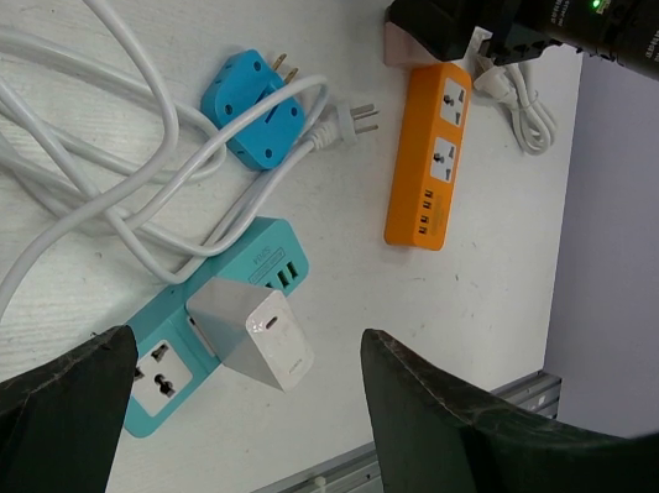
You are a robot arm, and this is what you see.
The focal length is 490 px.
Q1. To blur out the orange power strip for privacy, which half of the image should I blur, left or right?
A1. right

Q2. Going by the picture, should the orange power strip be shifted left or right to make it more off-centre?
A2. right

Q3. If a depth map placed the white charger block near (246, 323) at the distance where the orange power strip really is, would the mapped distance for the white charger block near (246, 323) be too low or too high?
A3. too high

